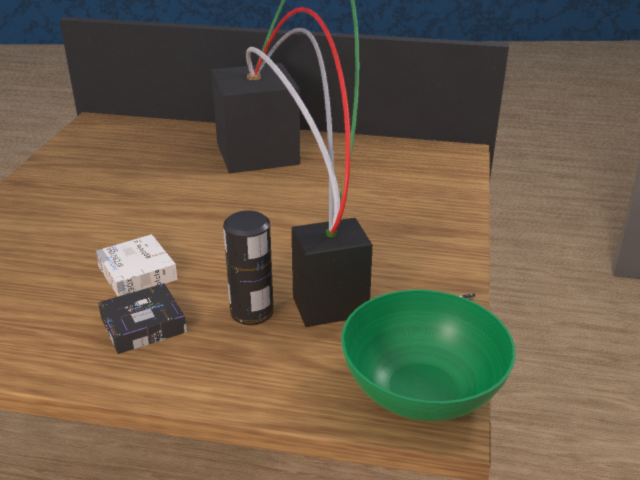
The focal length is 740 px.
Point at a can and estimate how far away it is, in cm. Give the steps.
Pixel: (249, 267)
Edge pixels: (245, 210), (254, 324)
Span in pixels = √((254 − 245)² + (324 − 210)²) = 114 px
Physical span ≈ 13.8 cm
Distance = focal length × physical span / span in pixels = 740 × 13.8 / 114 = 89.6 cm
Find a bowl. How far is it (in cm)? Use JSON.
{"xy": [427, 353], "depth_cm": 83.7}
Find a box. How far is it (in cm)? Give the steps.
Pixel: (136, 265)
Edge pixels: (104, 274), (168, 256)
Span in pixels = √((168 − 104)² + (274 − 256)²) = 66 px
Physical span ≈ 8.4 cm
Distance = focal length × physical span / span in pixels = 740 × 8.4 / 66 = 94.2 cm
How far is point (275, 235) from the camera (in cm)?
106.2
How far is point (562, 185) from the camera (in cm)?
250.3
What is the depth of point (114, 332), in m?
0.839
